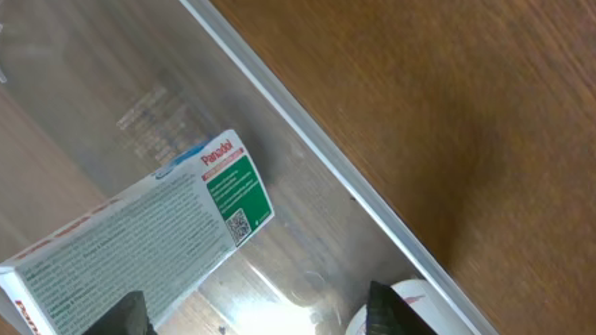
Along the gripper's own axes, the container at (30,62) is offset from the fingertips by 0.12 metres left, 0.02 metres up and 0.17 metres forward.
